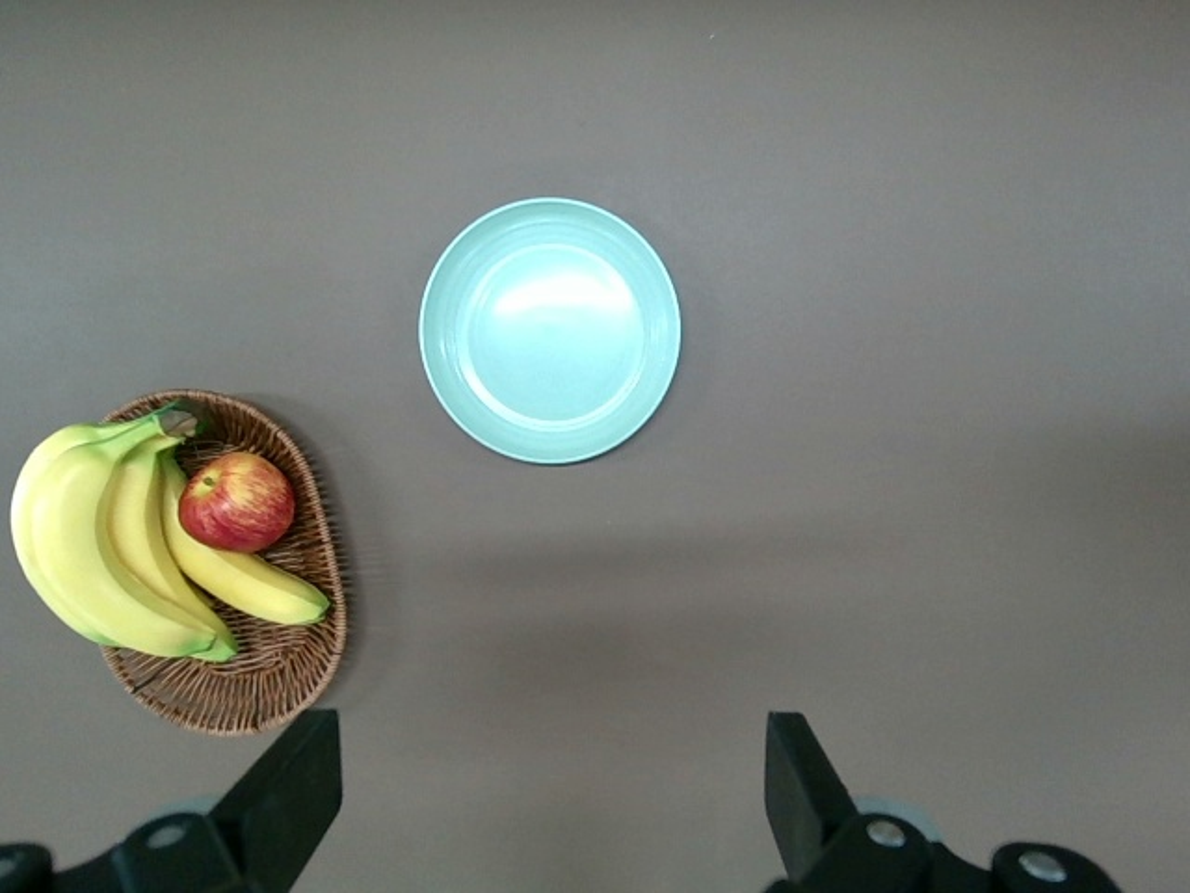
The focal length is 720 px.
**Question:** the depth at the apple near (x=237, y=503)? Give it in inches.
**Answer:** About 20.1 inches.

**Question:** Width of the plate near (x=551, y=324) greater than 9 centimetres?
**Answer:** Yes.

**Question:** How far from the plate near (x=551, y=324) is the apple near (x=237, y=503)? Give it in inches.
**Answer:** About 10.4 inches.

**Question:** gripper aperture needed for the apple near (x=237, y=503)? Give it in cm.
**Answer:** About 7.4 centimetres.

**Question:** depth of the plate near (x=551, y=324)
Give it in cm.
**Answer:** About 56.2 centimetres.

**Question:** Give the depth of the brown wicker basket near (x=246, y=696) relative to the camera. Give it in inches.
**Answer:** About 23.1 inches.

